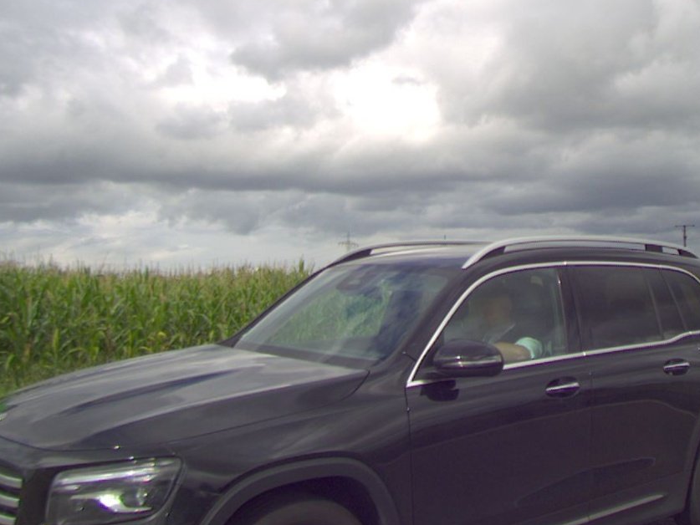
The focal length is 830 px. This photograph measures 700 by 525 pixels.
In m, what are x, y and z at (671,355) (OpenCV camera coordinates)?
(1.72, 0.48, 4.26)

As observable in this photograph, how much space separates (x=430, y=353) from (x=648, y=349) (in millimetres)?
1569

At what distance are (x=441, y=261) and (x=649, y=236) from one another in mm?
1258

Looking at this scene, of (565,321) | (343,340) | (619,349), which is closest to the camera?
(619,349)

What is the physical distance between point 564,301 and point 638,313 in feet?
1.39

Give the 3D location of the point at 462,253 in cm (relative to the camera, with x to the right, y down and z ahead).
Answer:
(71, -5, 507)

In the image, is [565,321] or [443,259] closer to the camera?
[565,321]

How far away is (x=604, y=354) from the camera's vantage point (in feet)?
13.1

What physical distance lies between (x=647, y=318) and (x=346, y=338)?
169cm

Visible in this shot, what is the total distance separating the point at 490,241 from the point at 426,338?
2.43 ft

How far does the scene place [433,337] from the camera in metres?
5.34

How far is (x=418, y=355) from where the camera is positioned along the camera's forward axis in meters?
5.30

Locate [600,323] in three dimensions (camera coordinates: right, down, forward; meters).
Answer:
(1.47, 0.34, 4.68)

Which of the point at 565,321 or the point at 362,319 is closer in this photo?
the point at 565,321

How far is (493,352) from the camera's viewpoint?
5.32 meters

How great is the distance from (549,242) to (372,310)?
142 cm

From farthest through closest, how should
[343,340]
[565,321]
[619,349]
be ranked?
1. [343,340]
2. [565,321]
3. [619,349]

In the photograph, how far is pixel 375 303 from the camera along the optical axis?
16.4ft

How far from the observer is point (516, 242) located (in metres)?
5.49

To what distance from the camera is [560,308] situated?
4.44 m

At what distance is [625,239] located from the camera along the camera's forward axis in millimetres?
4336

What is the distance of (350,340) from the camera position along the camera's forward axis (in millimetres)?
4849

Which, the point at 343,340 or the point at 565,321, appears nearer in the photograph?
the point at 565,321
